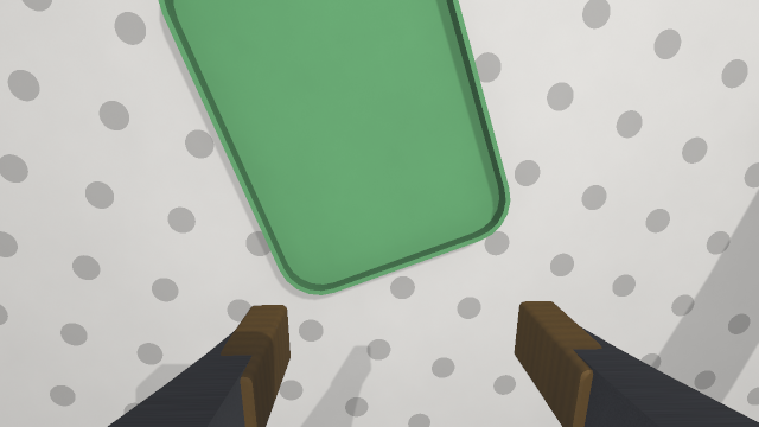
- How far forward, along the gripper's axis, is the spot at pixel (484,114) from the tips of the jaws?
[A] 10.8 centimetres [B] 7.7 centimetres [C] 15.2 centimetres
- [A]
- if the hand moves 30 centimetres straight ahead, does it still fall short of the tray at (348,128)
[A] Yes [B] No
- [B]
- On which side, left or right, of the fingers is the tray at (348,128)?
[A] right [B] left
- [B]
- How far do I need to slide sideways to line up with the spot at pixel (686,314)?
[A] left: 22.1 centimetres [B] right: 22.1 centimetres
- [B]
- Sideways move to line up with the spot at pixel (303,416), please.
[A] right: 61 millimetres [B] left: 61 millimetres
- [B]
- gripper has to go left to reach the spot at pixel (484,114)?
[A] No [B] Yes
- [A]
